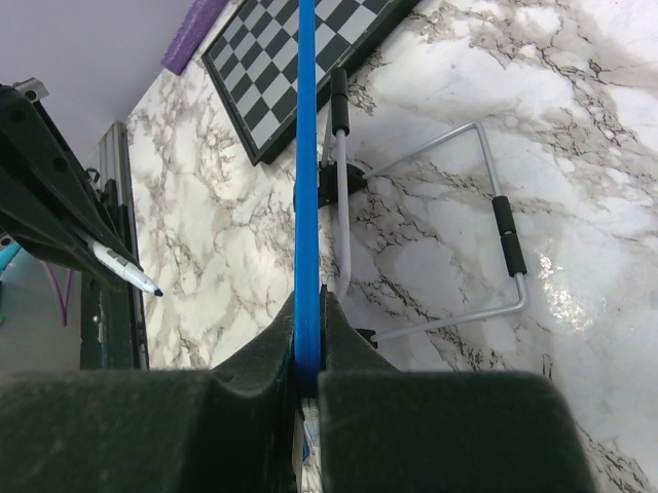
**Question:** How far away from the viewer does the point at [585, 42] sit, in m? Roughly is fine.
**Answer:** I'd say 0.28 m.

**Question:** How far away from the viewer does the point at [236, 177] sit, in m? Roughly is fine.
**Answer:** I'd say 0.49 m.

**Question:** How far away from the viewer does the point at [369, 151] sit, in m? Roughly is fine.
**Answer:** I'd say 0.37 m.

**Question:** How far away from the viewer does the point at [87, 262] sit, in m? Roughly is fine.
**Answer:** I'd say 0.25 m.

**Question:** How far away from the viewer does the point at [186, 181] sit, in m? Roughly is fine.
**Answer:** I'd say 0.57 m.

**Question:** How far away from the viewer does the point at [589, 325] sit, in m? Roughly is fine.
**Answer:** I'd say 0.22 m.

